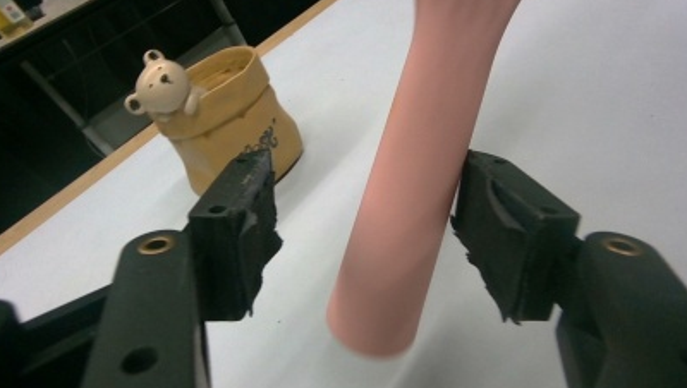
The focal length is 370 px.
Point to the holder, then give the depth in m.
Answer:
[237,127], 0.222 m

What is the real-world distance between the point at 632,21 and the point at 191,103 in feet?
0.96

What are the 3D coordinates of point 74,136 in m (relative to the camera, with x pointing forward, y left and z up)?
(1.405, 1.032, 0.221)

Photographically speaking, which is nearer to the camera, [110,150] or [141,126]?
[110,150]

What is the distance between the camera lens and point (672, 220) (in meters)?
0.15

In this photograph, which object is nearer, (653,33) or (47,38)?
(653,33)

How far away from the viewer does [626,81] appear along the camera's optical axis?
21.5 cm

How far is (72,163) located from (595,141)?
1.71 metres

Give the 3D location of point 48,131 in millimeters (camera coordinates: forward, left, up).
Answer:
(1354, 1091, 232)

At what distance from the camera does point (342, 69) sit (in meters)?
0.35

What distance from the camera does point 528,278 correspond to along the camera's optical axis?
0.08 meters

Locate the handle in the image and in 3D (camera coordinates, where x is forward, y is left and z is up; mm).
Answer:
(416, 184), at (94, -18, 2)

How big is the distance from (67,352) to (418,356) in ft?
0.40

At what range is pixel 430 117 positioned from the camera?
0.10 meters

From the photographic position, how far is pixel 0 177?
1.33 metres

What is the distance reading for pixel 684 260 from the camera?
5.54 inches

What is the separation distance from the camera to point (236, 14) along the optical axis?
1696 millimetres

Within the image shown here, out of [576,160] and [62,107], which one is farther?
[62,107]

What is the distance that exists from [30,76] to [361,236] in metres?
1.63
